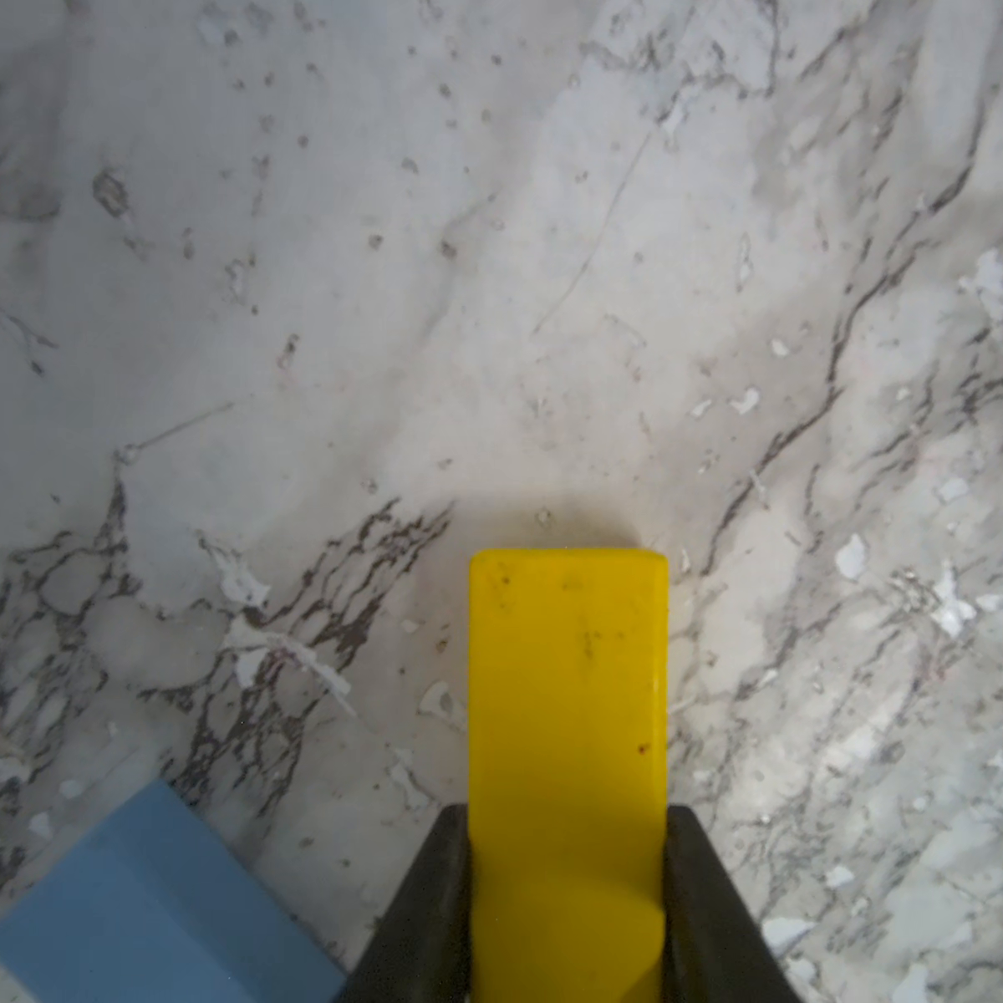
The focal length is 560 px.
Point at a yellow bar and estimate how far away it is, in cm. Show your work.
Location: (567, 611)
Opposite edges: (470, 775), (665, 777)
Size in the image = sqrt((665 - 470)^2 + (777 - 775)^2) = 195 px
True size ≈ 2.6 cm
Depth = focal length * true size / size in the image = 560 * 2.6 / 195 = 7.5 cm
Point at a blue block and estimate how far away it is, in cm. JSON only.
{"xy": [149, 921], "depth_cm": 8.9}
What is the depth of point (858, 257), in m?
0.097
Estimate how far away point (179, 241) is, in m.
0.097
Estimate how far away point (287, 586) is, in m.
0.102
